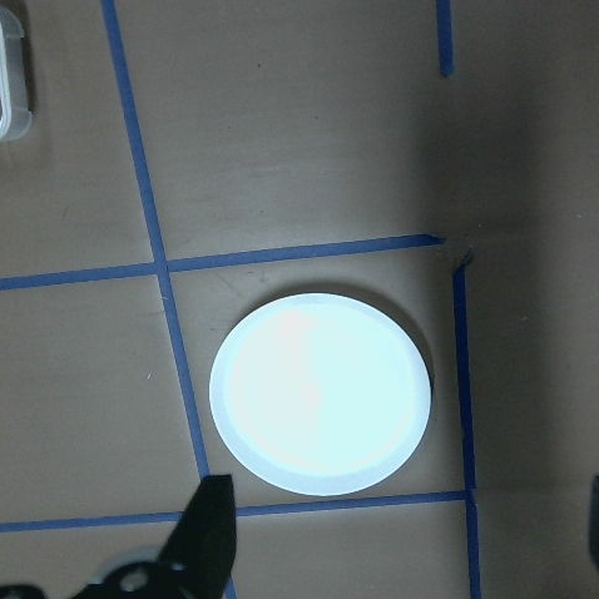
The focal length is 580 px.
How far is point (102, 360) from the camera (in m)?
0.495
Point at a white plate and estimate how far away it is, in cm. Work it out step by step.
Position in the image: (318, 382)
Opposite edges: (209, 394), (430, 394)
Size in the image = 430 − 209 = 221 px
Actual size ≈ 18.3 cm
Distance from the camera = focal length × actual size / size in the image = 580 × 18.3 / 221 = 48.0 cm
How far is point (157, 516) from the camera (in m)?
0.540
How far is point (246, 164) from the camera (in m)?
0.441
